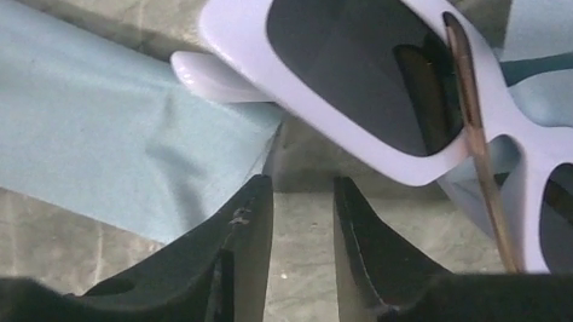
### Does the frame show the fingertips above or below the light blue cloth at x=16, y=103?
below

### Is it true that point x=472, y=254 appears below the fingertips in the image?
yes

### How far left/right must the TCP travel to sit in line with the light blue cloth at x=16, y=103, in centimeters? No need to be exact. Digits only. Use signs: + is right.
-8

